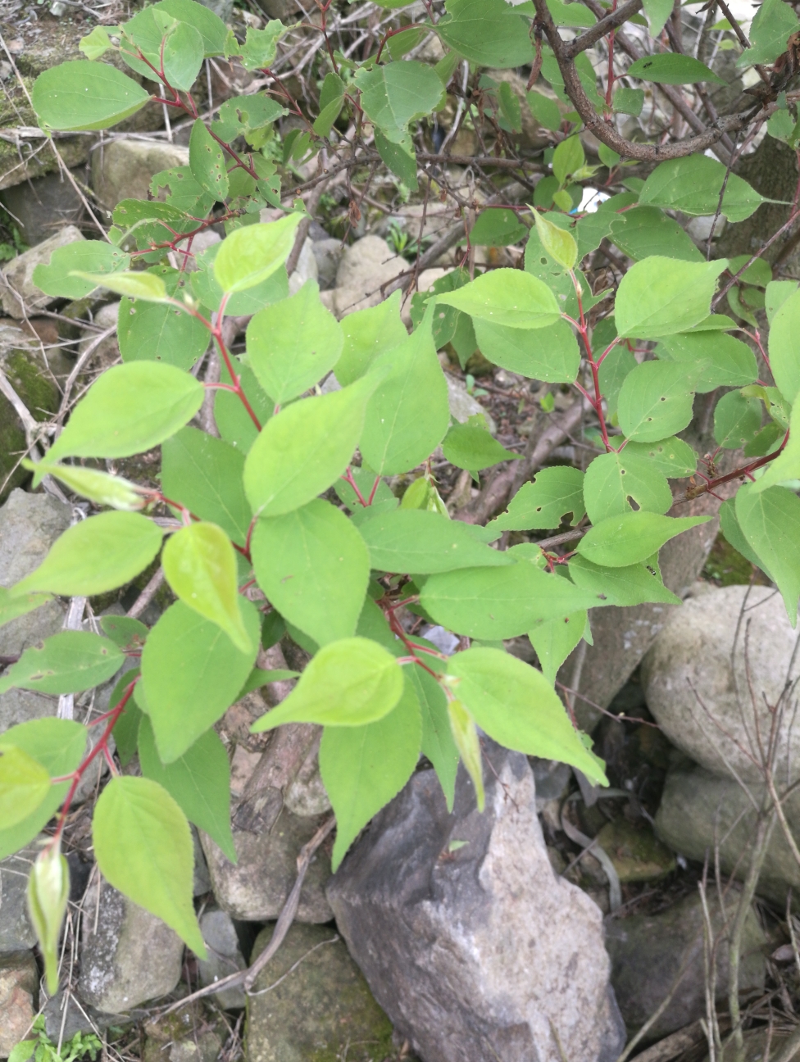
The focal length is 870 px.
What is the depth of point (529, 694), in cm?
37.9
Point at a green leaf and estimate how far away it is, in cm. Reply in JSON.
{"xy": [369, 766], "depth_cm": 39.3}
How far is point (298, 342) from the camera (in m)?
0.41
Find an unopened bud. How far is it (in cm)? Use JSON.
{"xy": [49, 906], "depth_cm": 35.0}
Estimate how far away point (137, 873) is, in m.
0.38
